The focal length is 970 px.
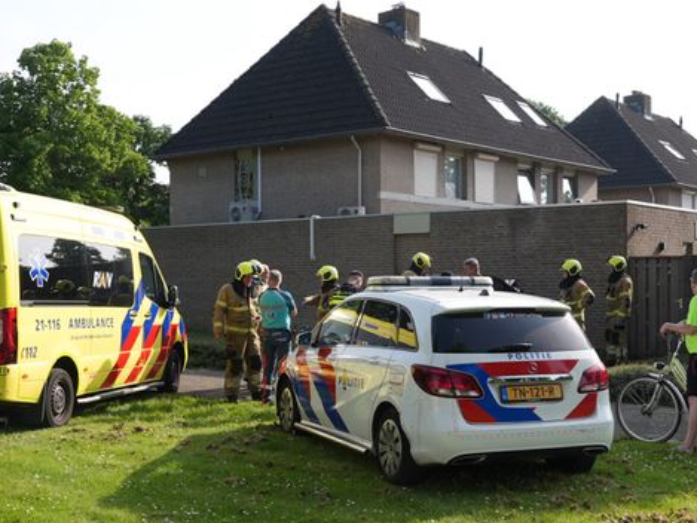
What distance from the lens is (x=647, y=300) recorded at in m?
17.7

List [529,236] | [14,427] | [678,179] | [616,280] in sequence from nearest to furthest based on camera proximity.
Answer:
[14,427] < [616,280] < [529,236] < [678,179]

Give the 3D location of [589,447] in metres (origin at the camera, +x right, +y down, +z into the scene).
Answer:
(1.98, 1.53, 7.91)

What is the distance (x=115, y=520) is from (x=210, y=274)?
765 inches

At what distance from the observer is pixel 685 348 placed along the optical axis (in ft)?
33.9

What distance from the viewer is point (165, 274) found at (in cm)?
2680

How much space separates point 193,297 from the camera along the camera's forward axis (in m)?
26.4

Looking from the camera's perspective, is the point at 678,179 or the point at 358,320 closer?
the point at 358,320

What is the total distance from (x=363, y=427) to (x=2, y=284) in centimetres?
414

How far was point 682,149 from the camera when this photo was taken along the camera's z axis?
4700 centimetres

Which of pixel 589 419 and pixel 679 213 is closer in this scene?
pixel 589 419

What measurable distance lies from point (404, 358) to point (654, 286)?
1094cm

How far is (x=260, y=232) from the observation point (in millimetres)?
24700

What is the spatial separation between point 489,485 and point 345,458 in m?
1.74

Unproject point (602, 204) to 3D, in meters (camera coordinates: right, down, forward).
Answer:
(4.79, -1.07, 18.32)

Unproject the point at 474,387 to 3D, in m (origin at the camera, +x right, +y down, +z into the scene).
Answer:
(0.99, 0.99, 7.58)

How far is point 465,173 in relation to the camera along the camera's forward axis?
29890 mm

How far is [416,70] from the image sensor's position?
3211cm

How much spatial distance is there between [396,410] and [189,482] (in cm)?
184

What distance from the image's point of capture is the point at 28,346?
1027 centimetres

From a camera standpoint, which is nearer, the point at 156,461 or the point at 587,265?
the point at 156,461

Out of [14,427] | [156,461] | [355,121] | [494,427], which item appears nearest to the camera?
[494,427]

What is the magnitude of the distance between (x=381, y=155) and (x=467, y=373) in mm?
19818
